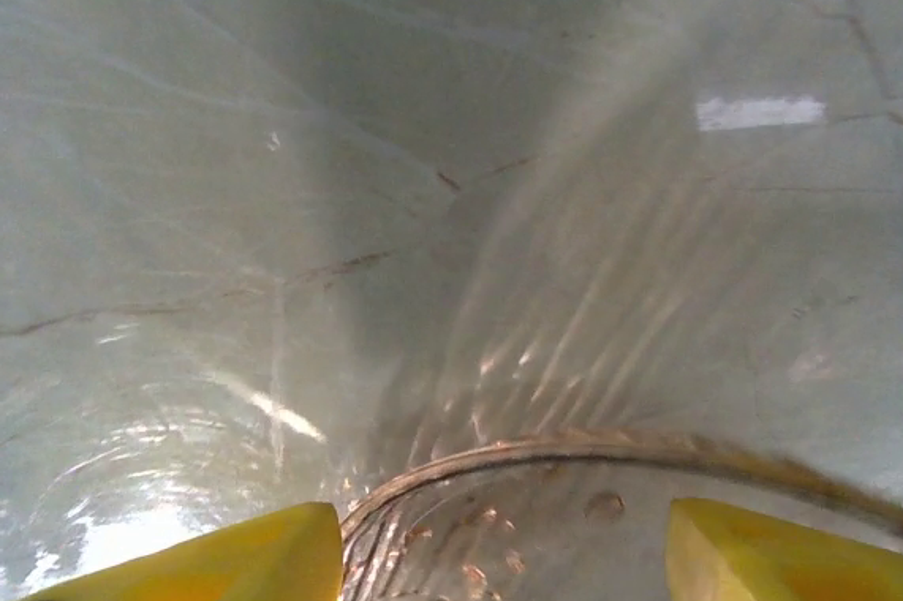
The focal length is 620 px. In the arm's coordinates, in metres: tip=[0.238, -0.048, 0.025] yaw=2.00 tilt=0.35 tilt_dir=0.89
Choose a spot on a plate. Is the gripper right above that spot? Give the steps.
Plate: pixel (522, 549)
Spot straight below the gripper: (499, 517)
Error right in the image ≈ 0.003 m
Error up in the image ≈ -0.008 m
Image right, in the arm's axes = (cos(yaw), sin(yaw)) = (cos(2.00), sin(2.00)) = (-0.416, 0.909)
Image up, in the arm's axes = (-sin(yaw), cos(yaw)) = (-0.909, -0.416)
Move = error right * image right + error up * image up = 0.003 * (-0.416, 0.909) + (-0.008) * (-0.909, -0.416) = (0.006, 0.006) m
Goal = tip + move = (0.238, -0.048) + (0.006, 0.006) = (0.244, -0.042) m
Length of the move = sqrt(0.006^2 + 0.006^2) = 0.008 m
Lined up (within 0.02 m)? 0.008 < 0.02, so yes
